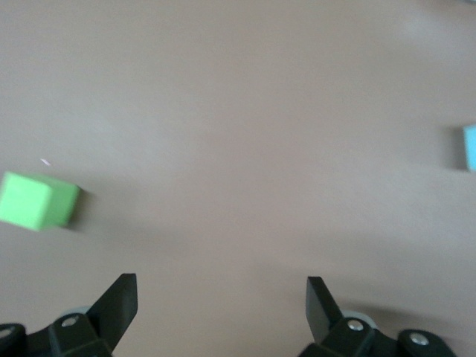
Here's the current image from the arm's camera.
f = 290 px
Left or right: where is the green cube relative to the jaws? left
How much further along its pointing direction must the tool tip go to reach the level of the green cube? 19.9 cm
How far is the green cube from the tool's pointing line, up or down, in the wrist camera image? 1.8 cm up
